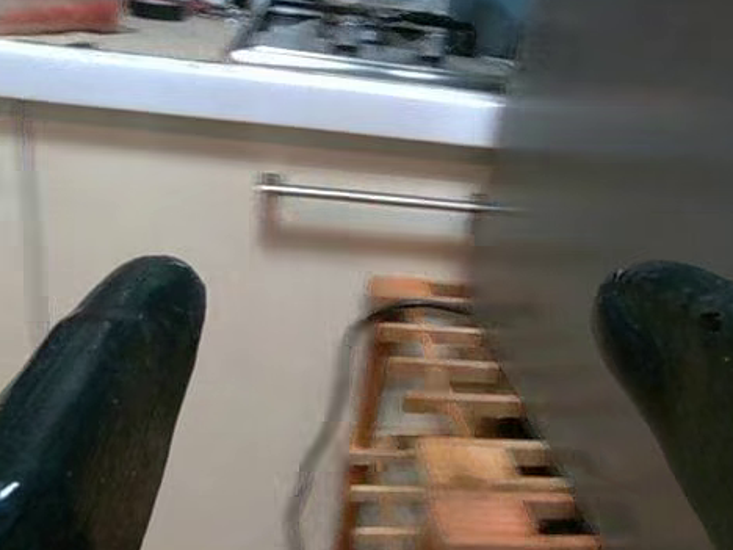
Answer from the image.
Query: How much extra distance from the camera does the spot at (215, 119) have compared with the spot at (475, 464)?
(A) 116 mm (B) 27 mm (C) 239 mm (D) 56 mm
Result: (A) 116 mm
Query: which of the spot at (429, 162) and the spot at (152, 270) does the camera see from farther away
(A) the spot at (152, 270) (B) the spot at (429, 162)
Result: (B) the spot at (429, 162)
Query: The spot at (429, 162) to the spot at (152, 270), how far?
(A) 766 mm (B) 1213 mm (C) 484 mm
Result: (C) 484 mm
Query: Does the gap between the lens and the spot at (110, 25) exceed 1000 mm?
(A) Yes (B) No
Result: (B) No
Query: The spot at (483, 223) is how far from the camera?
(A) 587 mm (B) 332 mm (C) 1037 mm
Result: (A) 587 mm
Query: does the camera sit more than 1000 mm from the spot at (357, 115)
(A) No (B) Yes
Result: (A) No
